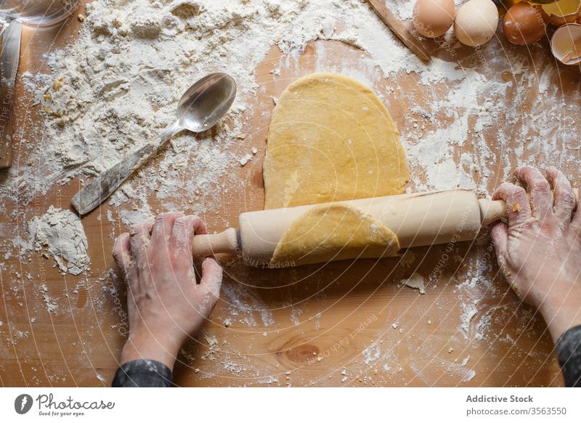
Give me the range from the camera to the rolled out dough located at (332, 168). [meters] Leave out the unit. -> 0.657
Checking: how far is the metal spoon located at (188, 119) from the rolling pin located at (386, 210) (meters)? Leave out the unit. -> 0.226
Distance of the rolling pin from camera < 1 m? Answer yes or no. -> yes
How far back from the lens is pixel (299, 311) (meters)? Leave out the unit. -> 0.662
